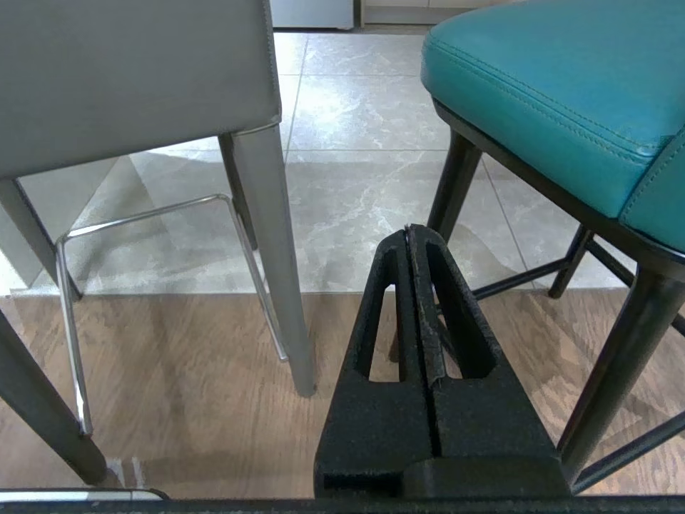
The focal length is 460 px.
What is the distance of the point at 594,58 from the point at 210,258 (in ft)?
3.001

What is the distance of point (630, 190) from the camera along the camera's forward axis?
0.306 m

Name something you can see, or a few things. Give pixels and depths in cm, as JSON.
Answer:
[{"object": "chrome footrest", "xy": [149, 213], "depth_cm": 98.8}]

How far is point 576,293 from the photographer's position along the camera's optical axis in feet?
3.275

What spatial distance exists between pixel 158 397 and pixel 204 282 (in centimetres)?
28.3

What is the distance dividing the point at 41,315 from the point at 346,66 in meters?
1.464

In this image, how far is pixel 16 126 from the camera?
38.8 cm

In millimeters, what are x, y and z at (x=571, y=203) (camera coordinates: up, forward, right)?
(44, 361, 185)

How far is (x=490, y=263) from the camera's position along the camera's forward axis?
108.0 cm

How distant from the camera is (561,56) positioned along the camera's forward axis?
1.246ft

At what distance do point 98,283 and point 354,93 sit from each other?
3.736 ft

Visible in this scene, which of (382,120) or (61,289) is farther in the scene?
(382,120)

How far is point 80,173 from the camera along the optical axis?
1.235 metres

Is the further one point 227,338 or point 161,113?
point 227,338

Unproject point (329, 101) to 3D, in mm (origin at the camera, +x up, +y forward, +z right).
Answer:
(573, 1699, -47)

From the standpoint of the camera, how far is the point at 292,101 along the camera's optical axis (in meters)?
1.702

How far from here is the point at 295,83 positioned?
1.814 meters

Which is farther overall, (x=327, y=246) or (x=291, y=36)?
(x=291, y=36)
